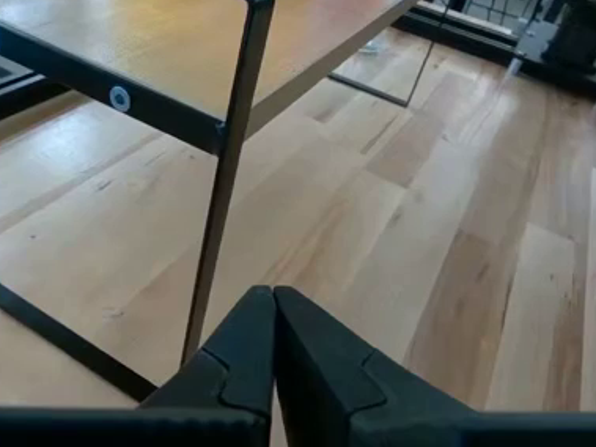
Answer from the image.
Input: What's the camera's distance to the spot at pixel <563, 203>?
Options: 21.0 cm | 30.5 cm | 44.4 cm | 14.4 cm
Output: 44.4 cm
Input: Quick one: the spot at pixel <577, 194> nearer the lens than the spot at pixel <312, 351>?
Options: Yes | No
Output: No
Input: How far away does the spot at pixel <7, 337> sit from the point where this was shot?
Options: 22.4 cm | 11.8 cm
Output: 22.4 cm
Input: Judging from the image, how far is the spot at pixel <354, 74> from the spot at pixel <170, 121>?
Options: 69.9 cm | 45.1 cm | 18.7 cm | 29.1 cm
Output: 45.1 cm
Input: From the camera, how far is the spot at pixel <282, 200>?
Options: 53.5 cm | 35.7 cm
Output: 35.7 cm
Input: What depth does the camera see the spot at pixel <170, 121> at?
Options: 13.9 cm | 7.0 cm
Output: 13.9 cm
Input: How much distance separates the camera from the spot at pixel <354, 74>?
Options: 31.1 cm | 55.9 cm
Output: 55.9 cm
